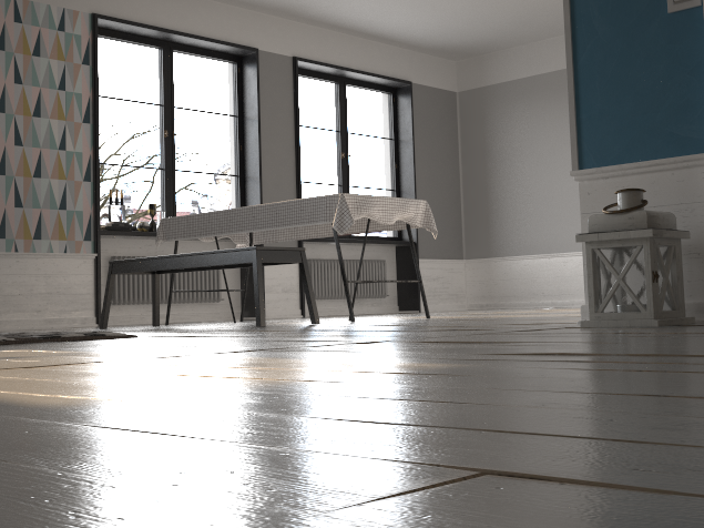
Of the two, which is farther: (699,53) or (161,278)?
(161,278)

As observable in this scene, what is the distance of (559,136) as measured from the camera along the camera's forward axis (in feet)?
35.4

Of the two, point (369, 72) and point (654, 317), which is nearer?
point (654, 317)

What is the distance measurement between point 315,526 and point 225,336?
11.0 ft

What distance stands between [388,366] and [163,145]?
24.8ft

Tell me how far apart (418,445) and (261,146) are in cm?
884

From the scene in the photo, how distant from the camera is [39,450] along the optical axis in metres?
0.78

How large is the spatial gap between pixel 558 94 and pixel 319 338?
8.26 meters

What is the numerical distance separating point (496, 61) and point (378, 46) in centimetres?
151

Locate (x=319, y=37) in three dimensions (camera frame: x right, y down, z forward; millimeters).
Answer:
(-335, -2364, 10137)

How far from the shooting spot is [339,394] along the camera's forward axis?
118cm

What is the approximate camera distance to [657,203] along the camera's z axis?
141 inches

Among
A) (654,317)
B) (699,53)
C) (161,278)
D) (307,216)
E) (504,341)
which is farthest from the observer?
(161,278)

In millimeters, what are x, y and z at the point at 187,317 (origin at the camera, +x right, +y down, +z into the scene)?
(-1516, 495, 9080)

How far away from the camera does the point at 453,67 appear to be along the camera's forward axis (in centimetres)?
1176

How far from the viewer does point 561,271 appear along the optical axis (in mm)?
10774

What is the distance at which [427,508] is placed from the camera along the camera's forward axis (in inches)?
20.3

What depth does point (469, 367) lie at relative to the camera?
5.13 feet

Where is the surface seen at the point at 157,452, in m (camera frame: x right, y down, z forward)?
(-0.15, 0.14, 0.75)

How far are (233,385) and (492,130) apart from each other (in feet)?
33.9

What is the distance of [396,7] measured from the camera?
31.2 feet

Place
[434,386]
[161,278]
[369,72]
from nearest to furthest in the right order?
[434,386] < [161,278] < [369,72]

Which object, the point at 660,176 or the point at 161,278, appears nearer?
the point at 660,176
